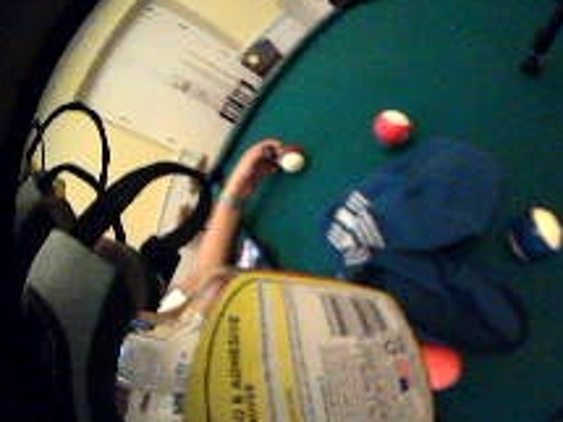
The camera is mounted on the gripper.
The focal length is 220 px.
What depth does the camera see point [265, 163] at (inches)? 18.7
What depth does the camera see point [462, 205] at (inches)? 6.2
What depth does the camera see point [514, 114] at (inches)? 5.7
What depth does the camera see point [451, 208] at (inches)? 6.5
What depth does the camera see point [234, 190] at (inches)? 18.1
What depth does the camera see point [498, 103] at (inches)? 6.6
